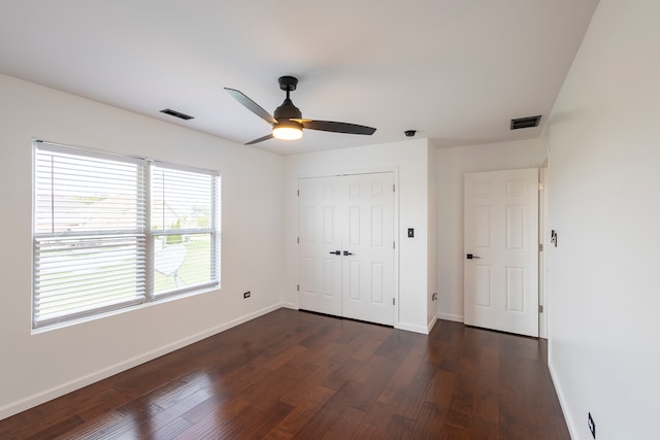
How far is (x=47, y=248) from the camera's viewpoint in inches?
97.7

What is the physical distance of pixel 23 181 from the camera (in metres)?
2.34

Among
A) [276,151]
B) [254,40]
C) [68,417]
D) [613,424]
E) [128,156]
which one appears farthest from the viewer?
[276,151]

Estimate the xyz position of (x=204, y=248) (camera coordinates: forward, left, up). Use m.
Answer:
(3.83, 1.57, -0.36)

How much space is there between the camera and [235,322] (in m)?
4.13

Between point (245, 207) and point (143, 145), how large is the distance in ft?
5.02

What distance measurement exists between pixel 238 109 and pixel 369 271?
8.87 ft

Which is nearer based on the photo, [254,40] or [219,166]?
[254,40]

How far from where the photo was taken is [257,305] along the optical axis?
14.9 feet

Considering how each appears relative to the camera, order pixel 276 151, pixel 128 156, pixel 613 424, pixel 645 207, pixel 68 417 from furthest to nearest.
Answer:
pixel 276 151 > pixel 128 156 > pixel 68 417 > pixel 613 424 > pixel 645 207

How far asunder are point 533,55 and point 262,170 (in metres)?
3.54

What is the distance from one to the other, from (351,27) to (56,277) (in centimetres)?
298

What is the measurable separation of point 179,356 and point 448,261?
3.59 meters

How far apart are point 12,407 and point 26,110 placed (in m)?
2.22

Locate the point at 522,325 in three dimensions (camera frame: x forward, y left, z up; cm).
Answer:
(387, -244, -133)

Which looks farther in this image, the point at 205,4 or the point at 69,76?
the point at 69,76

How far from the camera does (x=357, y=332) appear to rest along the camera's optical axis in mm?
3943

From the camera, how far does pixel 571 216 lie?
6.63 feet

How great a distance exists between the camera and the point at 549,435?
2053 millimetres

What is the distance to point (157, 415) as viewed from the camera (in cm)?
226

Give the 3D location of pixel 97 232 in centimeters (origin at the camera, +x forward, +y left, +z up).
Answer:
(278, 212, -11)

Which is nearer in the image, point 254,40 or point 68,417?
point 254,40

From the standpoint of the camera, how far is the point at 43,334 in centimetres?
242
